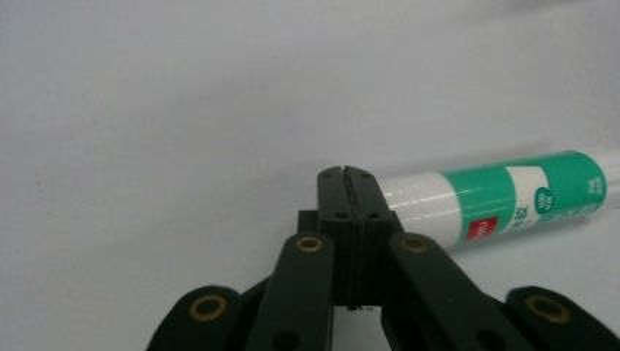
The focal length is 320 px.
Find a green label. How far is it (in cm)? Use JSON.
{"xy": [518, 193], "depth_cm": 11.2}
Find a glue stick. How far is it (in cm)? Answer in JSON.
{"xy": [461, 205], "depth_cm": 9.2}
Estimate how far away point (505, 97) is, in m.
0.15
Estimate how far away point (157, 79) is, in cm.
13.9
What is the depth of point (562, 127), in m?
0.15
